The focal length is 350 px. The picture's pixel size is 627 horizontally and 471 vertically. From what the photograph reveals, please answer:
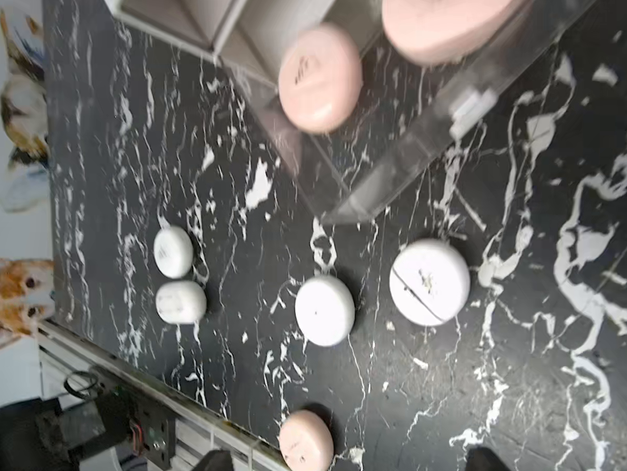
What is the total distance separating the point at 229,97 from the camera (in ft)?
1.137

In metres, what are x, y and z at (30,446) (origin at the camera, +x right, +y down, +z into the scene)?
(-0.287, 0.203, 0.376)

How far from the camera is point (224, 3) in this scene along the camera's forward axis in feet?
0.603

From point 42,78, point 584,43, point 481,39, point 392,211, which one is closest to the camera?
point 481,39

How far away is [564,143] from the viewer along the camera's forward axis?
0.181 meters

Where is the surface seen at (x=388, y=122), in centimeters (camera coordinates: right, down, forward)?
(5.3, -7.2, 24.6)

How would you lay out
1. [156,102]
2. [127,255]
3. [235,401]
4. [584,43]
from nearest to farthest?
[584,43] → [235,401] → [156,102] → [127,255]

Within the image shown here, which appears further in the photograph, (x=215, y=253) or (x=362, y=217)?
(x=215, y=253)

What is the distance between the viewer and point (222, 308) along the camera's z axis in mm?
358

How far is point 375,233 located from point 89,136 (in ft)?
1.469

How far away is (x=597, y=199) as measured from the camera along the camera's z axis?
0.561ft

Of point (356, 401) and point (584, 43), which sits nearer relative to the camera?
point (584, 43)

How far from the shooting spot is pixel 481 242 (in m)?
0.207

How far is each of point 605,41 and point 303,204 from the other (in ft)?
0.688

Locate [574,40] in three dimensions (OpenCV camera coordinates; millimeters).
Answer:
(138, -95, 179)

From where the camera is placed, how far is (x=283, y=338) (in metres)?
0.309

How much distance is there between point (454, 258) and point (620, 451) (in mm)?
128

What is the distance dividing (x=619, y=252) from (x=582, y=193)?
0.110ft

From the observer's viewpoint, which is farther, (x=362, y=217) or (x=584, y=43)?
(x=362, y=217)

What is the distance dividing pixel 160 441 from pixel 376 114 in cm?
41.2

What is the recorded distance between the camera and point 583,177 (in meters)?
0.175

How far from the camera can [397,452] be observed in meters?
0.241

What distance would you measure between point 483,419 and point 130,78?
19.19 inches
